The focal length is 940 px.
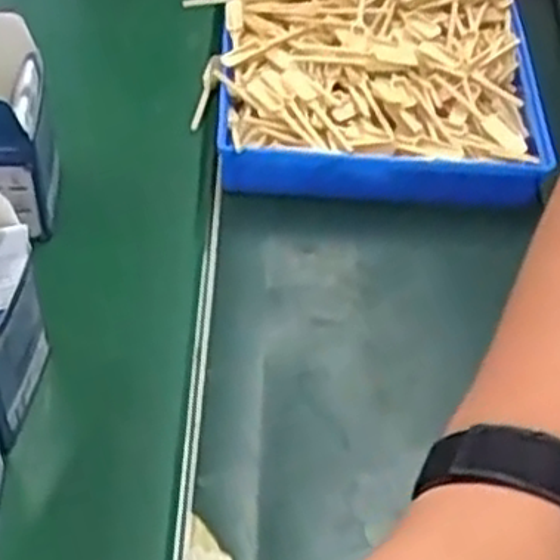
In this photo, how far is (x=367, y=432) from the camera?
568 millimetres

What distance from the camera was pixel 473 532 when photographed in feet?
0.949

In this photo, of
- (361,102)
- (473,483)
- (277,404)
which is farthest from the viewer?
(361,102)

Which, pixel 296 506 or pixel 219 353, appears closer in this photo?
pixel 296 506

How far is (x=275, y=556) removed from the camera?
50.2cm

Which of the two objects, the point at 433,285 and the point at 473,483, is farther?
the point at 433,285

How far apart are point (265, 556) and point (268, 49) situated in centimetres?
38.8

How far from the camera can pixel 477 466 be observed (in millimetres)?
304

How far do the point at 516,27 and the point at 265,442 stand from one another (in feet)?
1.339

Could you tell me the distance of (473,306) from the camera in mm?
618

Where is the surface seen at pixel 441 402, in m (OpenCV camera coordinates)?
(0.098, 0.075, 0.580)

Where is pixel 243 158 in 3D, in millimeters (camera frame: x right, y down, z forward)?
(-25, -82, 639)

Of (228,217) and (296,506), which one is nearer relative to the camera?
(296,506)

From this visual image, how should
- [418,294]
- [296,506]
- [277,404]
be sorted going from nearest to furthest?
[296,506]
[277,404]
[418,294]

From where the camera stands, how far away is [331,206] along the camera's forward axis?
67.9cm

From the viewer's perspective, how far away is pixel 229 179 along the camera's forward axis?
654 millimetres

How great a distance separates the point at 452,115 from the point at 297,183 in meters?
0.123

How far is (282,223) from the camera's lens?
2.188ft

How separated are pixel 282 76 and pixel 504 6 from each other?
20.2 cm

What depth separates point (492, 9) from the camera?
0.764m

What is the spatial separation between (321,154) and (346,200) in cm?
4.7

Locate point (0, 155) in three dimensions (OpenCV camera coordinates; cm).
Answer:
(-17.2, -7.7, 57.5)

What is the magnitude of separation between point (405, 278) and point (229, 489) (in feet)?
0.639
